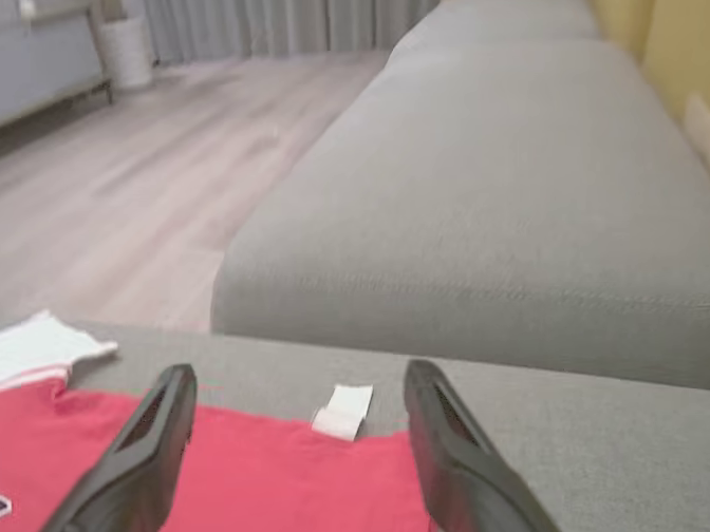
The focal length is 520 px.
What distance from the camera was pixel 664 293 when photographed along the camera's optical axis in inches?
18.89

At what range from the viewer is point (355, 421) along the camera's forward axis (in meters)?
0.30

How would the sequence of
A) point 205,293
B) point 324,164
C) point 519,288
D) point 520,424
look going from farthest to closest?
point 205,293
point 324,164
point 519,288
point 520,424

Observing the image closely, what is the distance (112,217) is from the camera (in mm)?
1580

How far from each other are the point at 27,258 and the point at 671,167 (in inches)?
58.34

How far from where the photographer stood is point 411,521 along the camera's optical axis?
23.5 cm

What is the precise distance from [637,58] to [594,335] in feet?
3.72

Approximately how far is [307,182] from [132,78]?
3.02m

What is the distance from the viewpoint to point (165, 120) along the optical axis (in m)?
2.54

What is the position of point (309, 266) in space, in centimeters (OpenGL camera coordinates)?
(-4.9, -0.1, -55.5)

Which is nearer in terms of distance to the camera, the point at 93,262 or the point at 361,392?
the point at 361,392

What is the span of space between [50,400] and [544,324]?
0.41m

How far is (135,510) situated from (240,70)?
3.67 m

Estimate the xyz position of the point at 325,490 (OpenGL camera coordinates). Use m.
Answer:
(-0.014, -0.114, -0.254)

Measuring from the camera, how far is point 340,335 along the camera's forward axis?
1.771 ft

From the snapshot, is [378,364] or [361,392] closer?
[361,392]

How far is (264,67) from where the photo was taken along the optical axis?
3413 millimetres

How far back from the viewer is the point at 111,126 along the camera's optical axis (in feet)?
8.46

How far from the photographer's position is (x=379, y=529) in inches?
9.19

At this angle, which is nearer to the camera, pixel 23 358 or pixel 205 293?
pixel 23 358

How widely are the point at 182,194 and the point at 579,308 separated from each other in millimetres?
1446

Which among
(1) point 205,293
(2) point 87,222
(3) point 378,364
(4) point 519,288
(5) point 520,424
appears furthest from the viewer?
(2) point 87,222

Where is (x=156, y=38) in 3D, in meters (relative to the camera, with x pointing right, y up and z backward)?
(-1.451, 1.661, -3.888)
